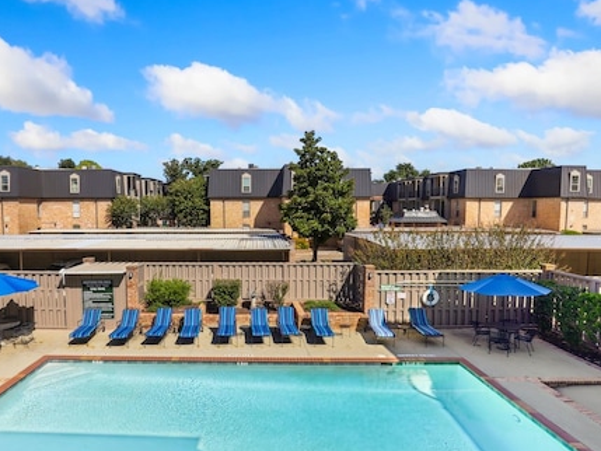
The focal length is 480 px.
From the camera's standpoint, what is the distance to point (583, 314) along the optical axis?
519 inches

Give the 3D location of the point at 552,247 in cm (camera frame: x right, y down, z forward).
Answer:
(991, 89, 2020)

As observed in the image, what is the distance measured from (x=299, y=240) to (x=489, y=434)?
1150 inches

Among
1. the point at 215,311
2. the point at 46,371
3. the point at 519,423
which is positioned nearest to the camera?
the point at 519,423

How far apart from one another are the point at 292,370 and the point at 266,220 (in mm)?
32816

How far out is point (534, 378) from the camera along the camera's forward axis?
1135 cm

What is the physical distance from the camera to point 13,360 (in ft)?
37.3

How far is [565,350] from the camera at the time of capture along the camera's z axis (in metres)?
13.7

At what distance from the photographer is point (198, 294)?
16780mm

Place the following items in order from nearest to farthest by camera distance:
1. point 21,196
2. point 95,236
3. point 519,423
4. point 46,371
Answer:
1. point 519,423
2. point 46,371
3. point 95,236
4. point 21,196

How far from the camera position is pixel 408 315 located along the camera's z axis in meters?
16.1

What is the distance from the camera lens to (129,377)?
36.0ft

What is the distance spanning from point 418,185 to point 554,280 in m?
47.4

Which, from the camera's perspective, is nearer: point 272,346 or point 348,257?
point 272,346

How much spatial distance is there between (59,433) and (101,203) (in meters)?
37.8

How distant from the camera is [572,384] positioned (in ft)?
36.5

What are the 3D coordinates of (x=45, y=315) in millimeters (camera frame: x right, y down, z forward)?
(-8213, 2912, 14444)

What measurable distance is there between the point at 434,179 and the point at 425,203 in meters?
3.44

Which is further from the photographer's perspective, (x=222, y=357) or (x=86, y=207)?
(x=86, y=207)

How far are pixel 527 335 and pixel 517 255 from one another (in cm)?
478

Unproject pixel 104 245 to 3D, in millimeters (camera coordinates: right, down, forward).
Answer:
(-7845, 812, 18249)

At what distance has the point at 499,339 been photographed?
547 inches

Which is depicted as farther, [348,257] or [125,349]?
[348,257]
